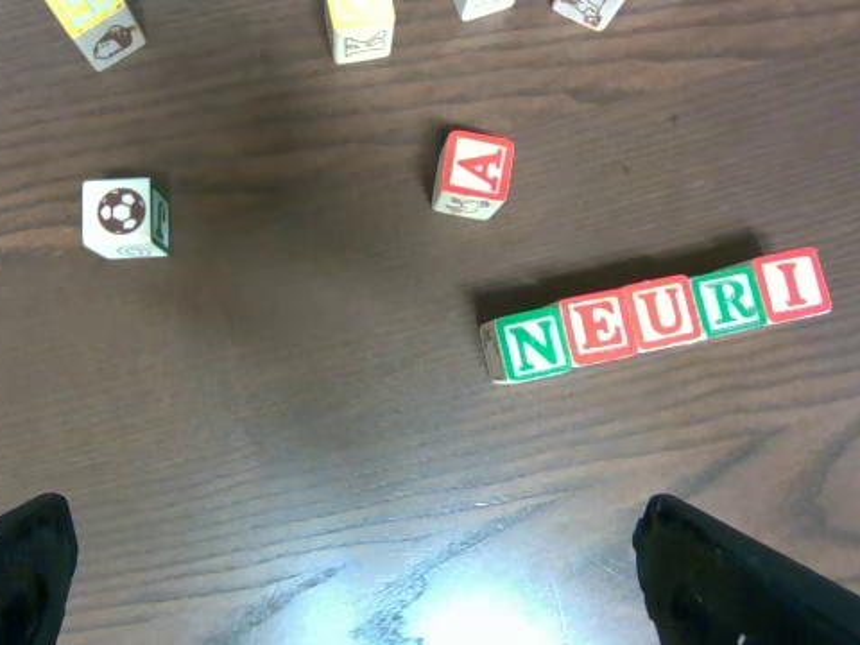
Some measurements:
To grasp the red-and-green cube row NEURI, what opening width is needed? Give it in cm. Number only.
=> 3.0
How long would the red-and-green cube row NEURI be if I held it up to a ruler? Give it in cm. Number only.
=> 15.4
